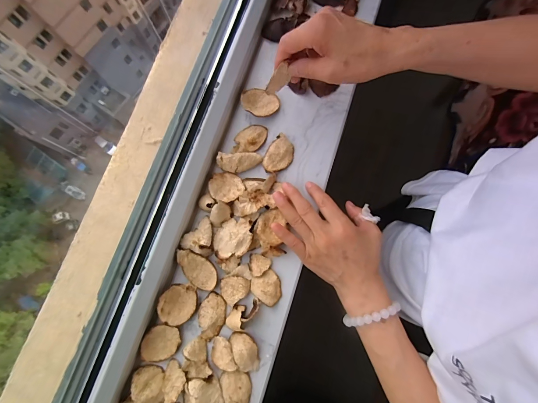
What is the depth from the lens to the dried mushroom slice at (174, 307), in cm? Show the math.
Edges: (177, 284), (177, 326)
Physical span across the view ≈ 5.2 cm
Span in the image = 326 - 284 = 42 px
Focal length ≈ 280 px
Distance = focal length · physical span / span in the image = 280 · 5.2 / 42 = 34.7 cm
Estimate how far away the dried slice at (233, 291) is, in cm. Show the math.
Edges: (232, 276), (232, 307)
Physical span across the view ≈ 3.9 cm
Span in the image = 307 - 276 = 31 px
Distance = focal length · physical span / span in the image = 280 · 3.9 / 31 = 35.2 cm
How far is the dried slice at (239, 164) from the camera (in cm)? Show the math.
Edges: (216, 161), (261, 162)
Physical span across the view ≈ 6.0 cm
Span in the image = √((261 - 216)² + (162 - 161)²) = 45 px
Distance = focal length · physical span / span in the image = 280 · 6.0 / 45 = 37.3 cm
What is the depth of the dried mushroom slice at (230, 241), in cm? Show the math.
Edges: (232, 217), (232, 255)
Physical span across the view ≈ 4.8 cm
Span in the image = 255 - 217 = 38 px
Distance = focal length · physical span / span in the image = 280 · 4.8 / 38 = 35.4 cm
